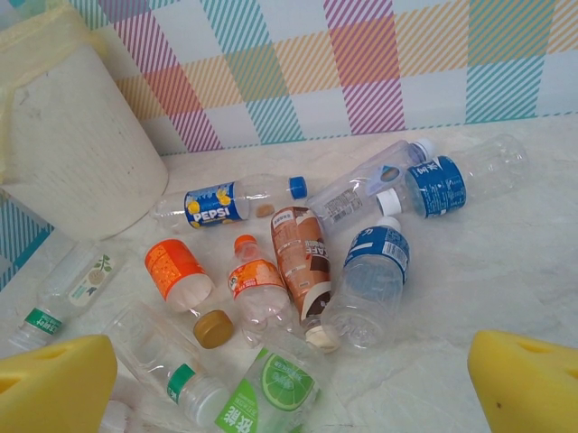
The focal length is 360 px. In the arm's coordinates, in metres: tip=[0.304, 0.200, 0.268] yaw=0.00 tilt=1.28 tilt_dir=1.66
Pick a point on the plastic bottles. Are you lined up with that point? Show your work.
Plastic bottles: at (375, 271)
Going straight down, the gripper lands: below the picture
Error right in the picture ≈ 0.025 m
Error up in the picture ≈ 0.156 m
Picture right, in the arm's axes = (cos(yaw), sin(yaw)) = (cos(0.00), sin(0.00)) = (1.000, 0.000)
Picture up, in the arm's axes = (-sin(yaw), cos(yaw)) = (0.000, 1.000)
Move = error right * picture right + error up * picture up = 0.025 * (1.000, 0.000) + 0.156 * (0.000, 1.000) = (0.025, 0.156) m
Goal = tip + move = (0.304, 0.200) + (0.025, 0.156) = (0.329, 0.356) m
Distance to move = sqrt(0.025^2 + 0.156^2) = 0.158 m
Lined up (within 0.02 m)? 0.158 >= 0.02, so no
